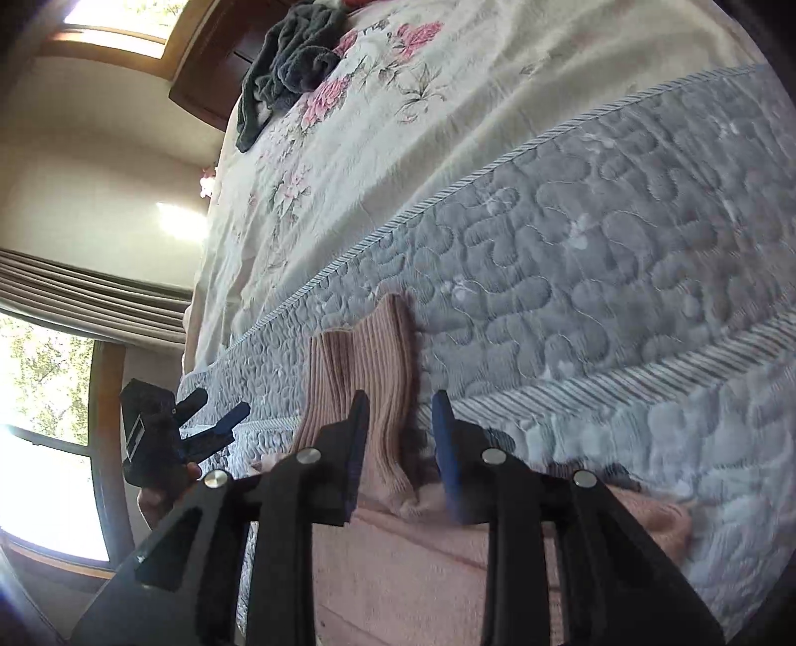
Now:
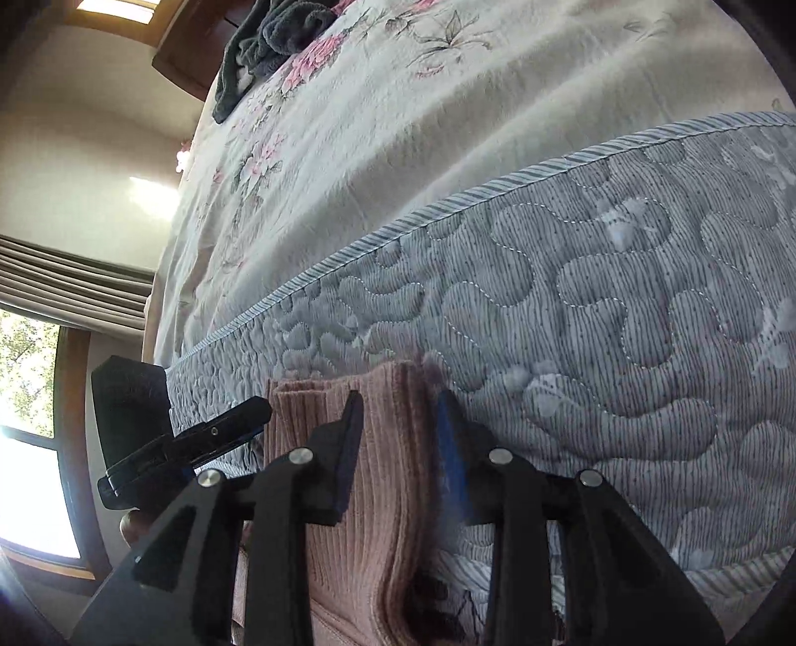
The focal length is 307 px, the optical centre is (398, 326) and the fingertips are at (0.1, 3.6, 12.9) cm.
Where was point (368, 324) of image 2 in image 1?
[377, 282]
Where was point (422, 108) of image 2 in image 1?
[402, 151]
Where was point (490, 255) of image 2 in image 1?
[434, 231]
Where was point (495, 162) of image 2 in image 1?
[440, 182]
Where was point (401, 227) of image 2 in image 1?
[392, 225]
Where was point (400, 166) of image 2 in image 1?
[391, 191]
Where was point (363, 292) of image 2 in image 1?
[374, 265]
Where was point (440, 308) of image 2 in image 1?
[412, 263]
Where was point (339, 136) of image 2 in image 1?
[353, 168]
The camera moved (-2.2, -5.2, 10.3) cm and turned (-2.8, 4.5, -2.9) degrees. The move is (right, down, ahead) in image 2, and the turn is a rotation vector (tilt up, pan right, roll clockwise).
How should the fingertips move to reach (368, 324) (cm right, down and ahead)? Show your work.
In image 1: (377, 282)
Lens distortion: small
Corrected for the turn = (377, 282) rotated by (2.8, -4.5, 2.9) degrees = (355, 264)
Disparity in y = 264 - 324 = -60 px
Pixels from centre = 264 - 326 = -62 px
Depth = (focal length * move down - pixels from centre * move ahead) / disparity = (307 * (-5.2) - (-62) * 10.3) / (-60) = (-1596.4 - (-638.6)) / (-60) = -957.8 / (-60) = 16.0 cm
Right of the camera = (x - centre x) * depth / focal length = (368 - 398) * 16.0 / 307 = -1.6 cm
Down from the camera = (y - centre y) * depth / focal length = (324 - 326) * 16.0 / 307 = -0.1 cm
From the fingertips = (right, down, depth) - fingertips = (-1.6, -0.1, 16.0) - (0.1, 3.6, 12.9) = (-1.7, -3.7, 3.1) cm
Between the fingers? no
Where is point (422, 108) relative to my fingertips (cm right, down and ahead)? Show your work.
In image 1: (402, 151)
Lens distortion: too large to triangulate
Depth: about 14.3 cm
Right of the camera: about 1.4 cm
Down from the camera: about -12.6 cm
From the fingertips = (right, down, depth) - fingertips = (1.4, -12.6, 14.3) - (0.1, 3.6, 12.9) = (1.3, -16.2, 1.4) cm
Between the fingers? no
